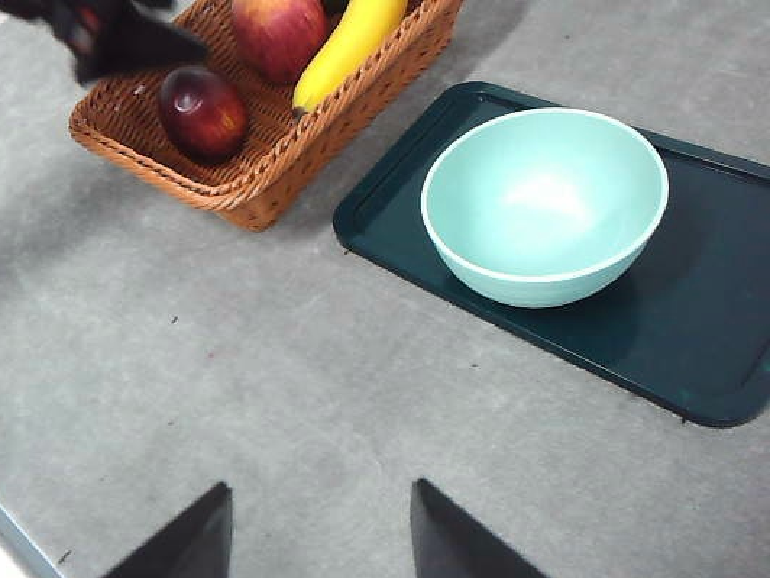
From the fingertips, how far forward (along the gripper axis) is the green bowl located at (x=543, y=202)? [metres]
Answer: About 0.293 m.
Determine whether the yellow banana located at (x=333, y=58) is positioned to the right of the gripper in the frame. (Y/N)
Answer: Y.
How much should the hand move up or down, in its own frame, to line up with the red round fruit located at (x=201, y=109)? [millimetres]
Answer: Shift 61 mm up.
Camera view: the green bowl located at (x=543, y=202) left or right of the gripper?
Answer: Right, as far as I can tell.
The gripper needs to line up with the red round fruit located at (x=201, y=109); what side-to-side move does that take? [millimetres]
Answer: Best guess: 81 mm left.
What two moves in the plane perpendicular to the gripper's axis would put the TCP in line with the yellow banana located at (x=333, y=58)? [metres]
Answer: It's 0.010 m right and 0.093 m up.
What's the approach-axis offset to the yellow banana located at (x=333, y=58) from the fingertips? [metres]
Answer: Roughly 0.388 m ahead of the tips.
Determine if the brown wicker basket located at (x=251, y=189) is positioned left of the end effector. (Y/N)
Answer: Y.
